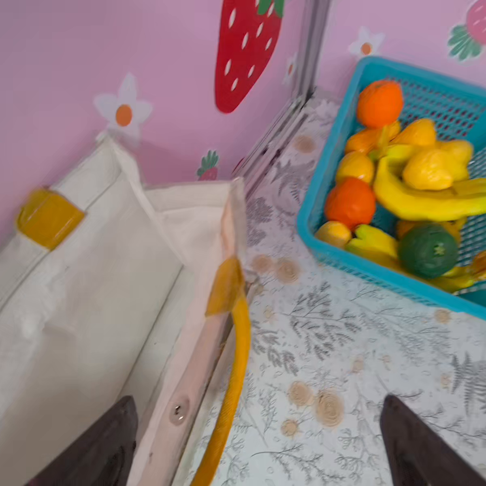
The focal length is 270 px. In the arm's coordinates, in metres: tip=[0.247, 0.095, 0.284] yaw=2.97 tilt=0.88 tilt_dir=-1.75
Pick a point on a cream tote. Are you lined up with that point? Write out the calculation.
Cream tote: at (73, 295)
Spot straight below the gripper: (254, 390)
Error right in the picture ≈ -0.172 m
Error up in the picture ≈ 0.080 m
Picture right, in the arm's axes = (cos(yaw), sin(yaw)) = (cos(2.97), sin(2.97)) = (-0.985, 0.171)
Picture up, in the arm's axes = (-sin(yaw), cos(yaw)) = (-0.171, -0.985)
Move = error right · picture right + error up · picture up = -0.172 · (-0.985, 0.171) + 0.080 · (-0.171, -0.985) = (0.156, -0.108) m
Goal = tip + move = (0.247, 0.095) + (0.156, -0.108) = (0.403, -0.013) m
Length of the move = √(0.156² + (-0.108)²) = 0.190 m
Lined up (within 0.02 m)? 0.190 ≥ 0.02, so no
